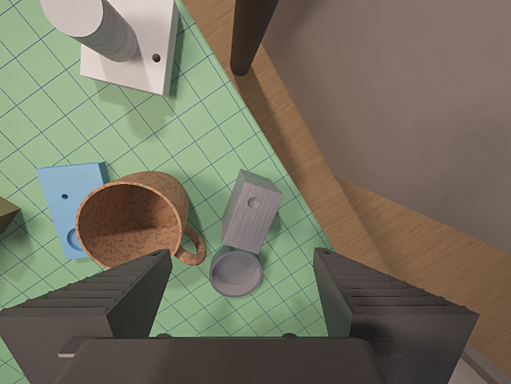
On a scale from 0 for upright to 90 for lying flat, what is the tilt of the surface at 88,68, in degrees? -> 90
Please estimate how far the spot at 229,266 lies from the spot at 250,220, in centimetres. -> 10.7
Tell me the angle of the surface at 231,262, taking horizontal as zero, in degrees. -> 0
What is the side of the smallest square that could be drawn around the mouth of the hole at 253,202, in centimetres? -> 1.1
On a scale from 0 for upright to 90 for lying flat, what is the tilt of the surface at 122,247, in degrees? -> 2
